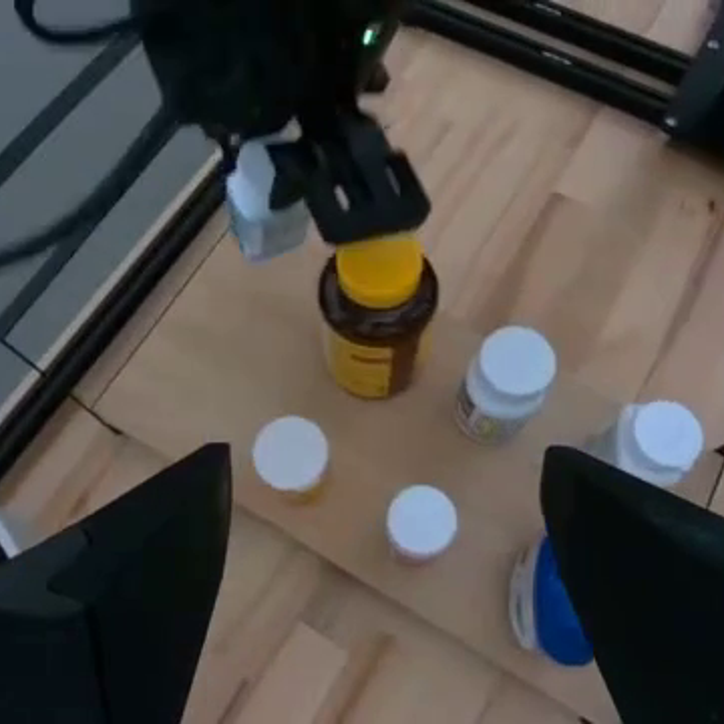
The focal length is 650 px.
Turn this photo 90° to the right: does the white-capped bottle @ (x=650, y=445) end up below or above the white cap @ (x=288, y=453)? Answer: Below.
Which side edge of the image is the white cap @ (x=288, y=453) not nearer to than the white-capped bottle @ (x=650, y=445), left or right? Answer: Right.
